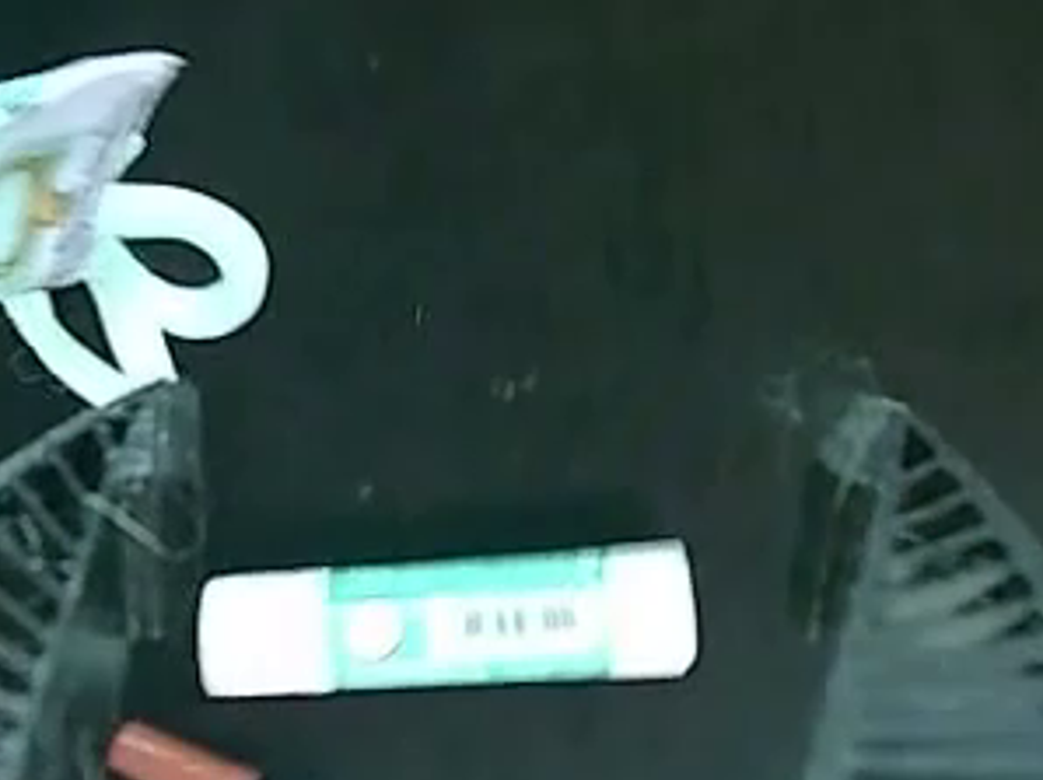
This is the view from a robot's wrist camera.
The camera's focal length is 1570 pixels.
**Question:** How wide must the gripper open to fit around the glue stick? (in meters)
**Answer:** 0.021

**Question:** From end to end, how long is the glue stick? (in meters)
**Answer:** 0.086

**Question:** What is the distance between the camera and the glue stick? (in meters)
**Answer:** 0.272

